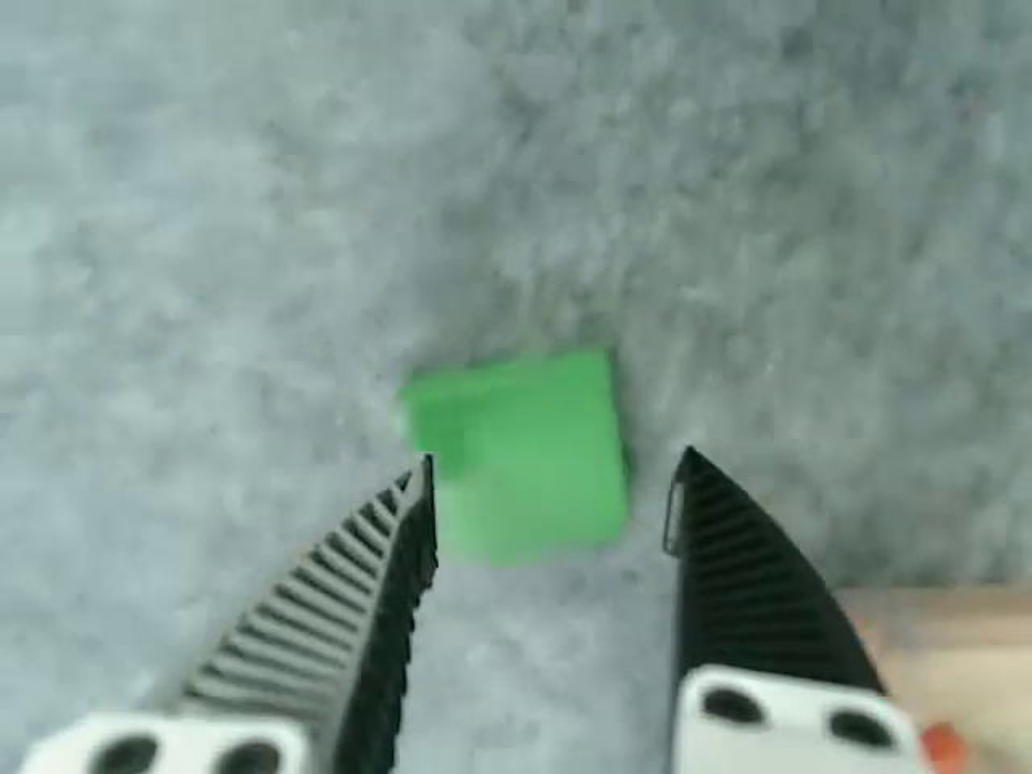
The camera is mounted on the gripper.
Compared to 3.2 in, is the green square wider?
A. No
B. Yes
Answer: A. No
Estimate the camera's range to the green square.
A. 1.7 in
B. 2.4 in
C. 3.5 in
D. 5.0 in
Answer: D. 5.0 in
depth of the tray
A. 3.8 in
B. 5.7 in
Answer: B. 5.7 in
